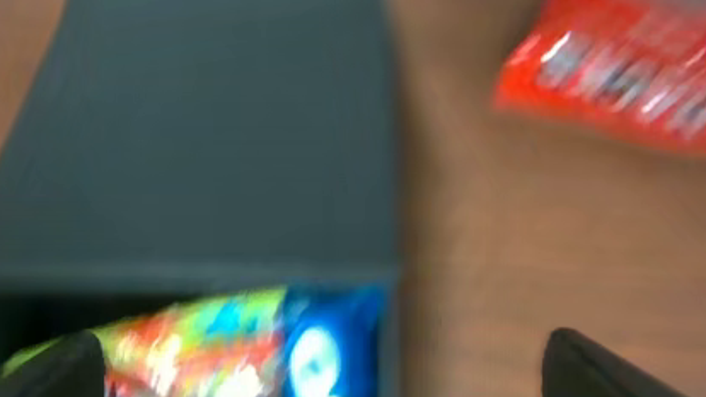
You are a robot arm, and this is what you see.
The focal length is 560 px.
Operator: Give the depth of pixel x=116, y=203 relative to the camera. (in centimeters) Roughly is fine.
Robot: About 26 cm.
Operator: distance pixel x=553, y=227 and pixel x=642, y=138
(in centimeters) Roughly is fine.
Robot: About 7 cm.
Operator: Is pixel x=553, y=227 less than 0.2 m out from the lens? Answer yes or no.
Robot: No.
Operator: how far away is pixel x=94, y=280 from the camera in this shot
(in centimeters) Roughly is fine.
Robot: About 24 cm.
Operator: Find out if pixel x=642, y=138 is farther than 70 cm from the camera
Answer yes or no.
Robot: No.
